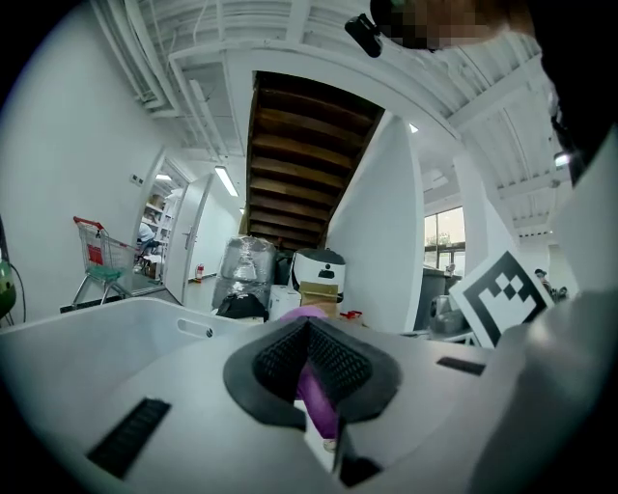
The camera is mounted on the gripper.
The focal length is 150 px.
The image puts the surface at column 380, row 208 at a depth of 1.2 meters.
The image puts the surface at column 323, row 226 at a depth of 2.3 meters.
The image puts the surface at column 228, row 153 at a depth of 1.9 meters.
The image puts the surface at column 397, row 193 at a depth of 1.0 meters.
